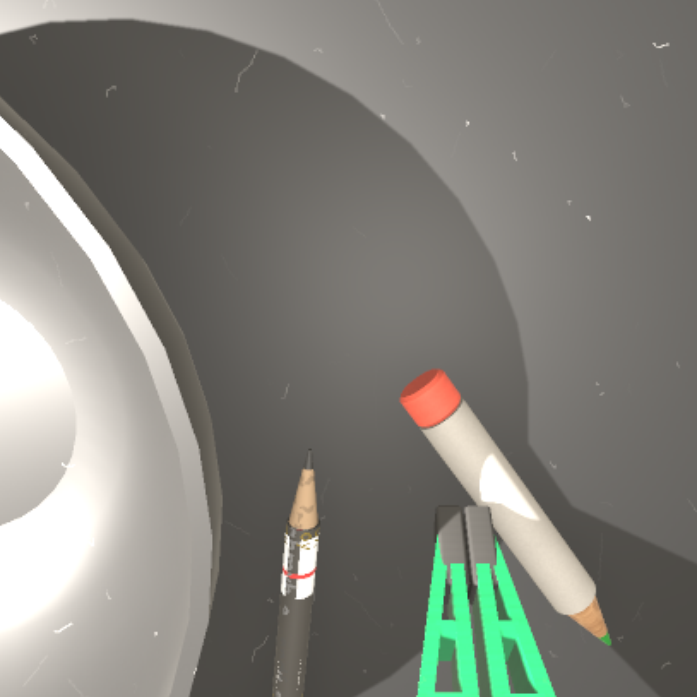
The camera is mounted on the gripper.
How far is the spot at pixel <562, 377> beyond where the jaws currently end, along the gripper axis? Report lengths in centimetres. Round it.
Close to 3 centimetres.
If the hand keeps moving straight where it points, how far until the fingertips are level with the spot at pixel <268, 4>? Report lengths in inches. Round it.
It's 3 inches.
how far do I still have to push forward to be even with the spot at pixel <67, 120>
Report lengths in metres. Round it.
Estimated 0.05 metres.
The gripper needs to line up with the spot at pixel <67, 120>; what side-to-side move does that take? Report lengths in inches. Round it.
Maybe 4 inches left.
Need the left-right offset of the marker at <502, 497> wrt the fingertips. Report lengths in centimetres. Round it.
Something like 1 centimetre right.
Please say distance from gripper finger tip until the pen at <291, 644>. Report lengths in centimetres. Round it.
My estimate: 6 centimetres.
